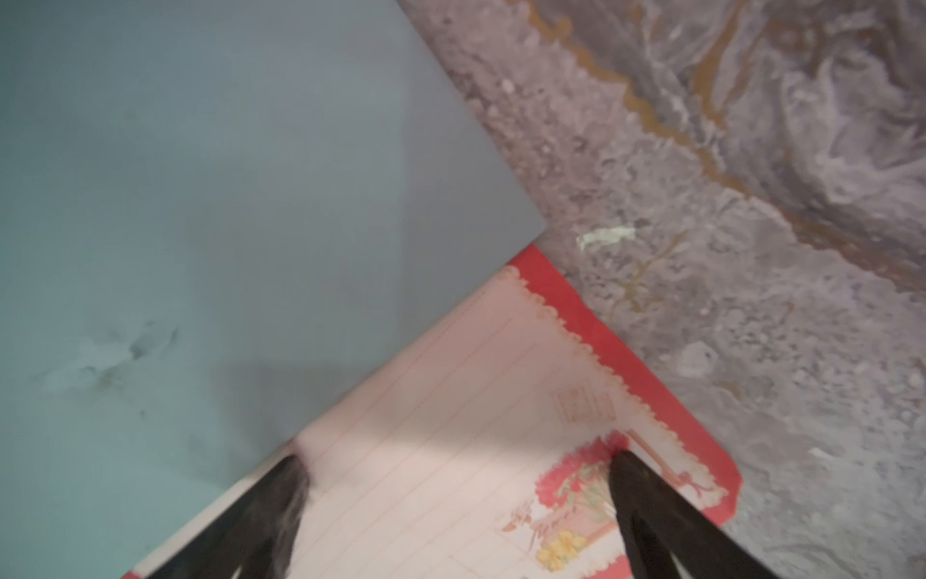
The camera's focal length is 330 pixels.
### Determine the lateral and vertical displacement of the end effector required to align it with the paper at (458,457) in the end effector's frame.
0.000 meters left, 0.004 meters up

